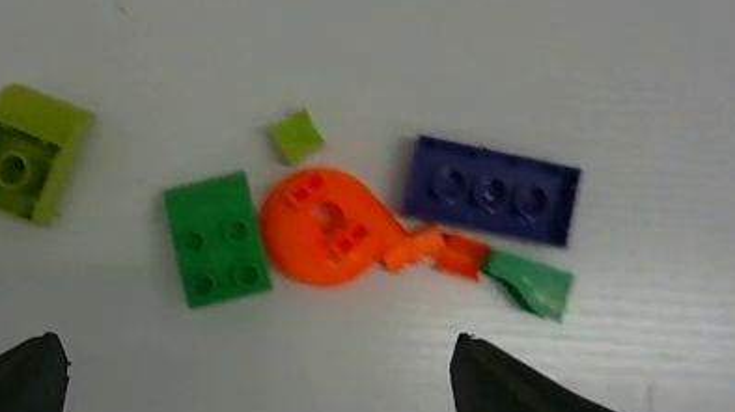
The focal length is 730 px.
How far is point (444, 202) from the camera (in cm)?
27.6
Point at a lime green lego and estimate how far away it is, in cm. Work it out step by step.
Pixel: (30, 138)
Endpoints: (3, 209), (48, 95)
Size in pixels = √((48 − 3)² + (209 − 95)²) = 123 px
Actual size ≈ 4.5 cm
Depth = focal length × actual size / size in pixels = 730 × 4.5 / 123 = 26.7 cm
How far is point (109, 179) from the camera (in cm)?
28.3
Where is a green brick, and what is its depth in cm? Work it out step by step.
Pixel: (213, 219)
Endpoints: (201, 180), (231, 298)
Size in pixels = √((231 − 201)² + (298 − 180)²) = 122 px
Actual size ≈ 4.5 cm
Depth = focal length × actual size / size in pixels = 730 × 4.5 / 122 = 26.9 cm
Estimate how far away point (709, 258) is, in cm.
28.6
